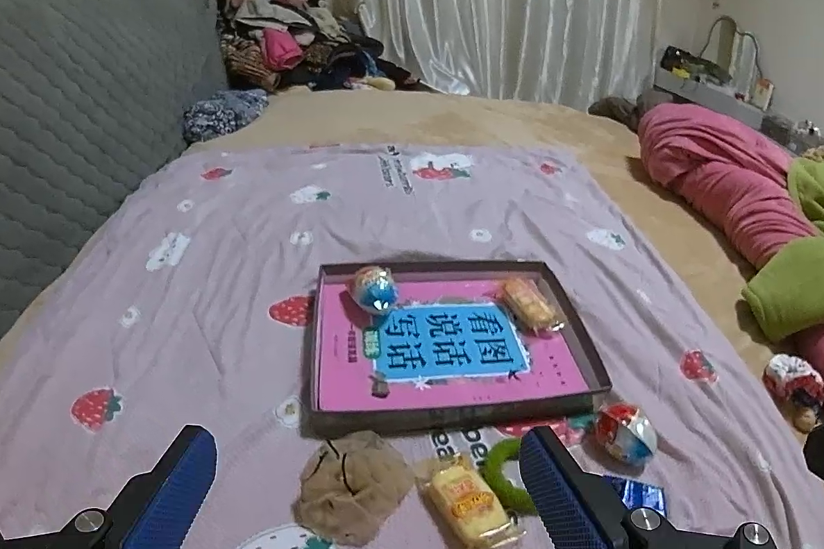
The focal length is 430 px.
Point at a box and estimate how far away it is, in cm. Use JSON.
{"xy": [446, 359], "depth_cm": 45.8}
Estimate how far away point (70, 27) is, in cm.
58.8
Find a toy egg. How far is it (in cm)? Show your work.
Pixel: (372, 286)
Endpoints: (357, 271), (393, 306)
Size in the image = sqrt((393 - 357)^2 + (306 - 271)^2) = 50 px
Physical size: about 5.9 cm
Depth = focal length * physical size / size in the image = 430 * 5.9 / 50 = 50.7 cm
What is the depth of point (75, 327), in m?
0.464
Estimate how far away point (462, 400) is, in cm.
41.5
